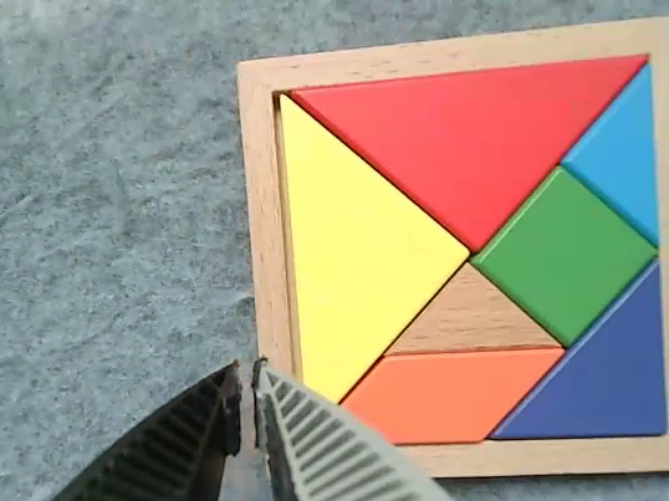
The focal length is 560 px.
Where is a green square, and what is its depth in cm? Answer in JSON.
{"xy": [565, 250], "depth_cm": 15.1}
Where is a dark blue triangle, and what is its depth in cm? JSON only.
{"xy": [607, 373], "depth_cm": 15.2}
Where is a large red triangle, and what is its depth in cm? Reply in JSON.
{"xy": [471, 124], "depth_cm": 15.2}
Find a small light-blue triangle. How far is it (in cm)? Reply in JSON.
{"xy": [626, 138], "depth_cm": 14.9}
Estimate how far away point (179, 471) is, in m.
0.097
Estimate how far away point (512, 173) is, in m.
0.151
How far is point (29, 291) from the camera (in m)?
0.174
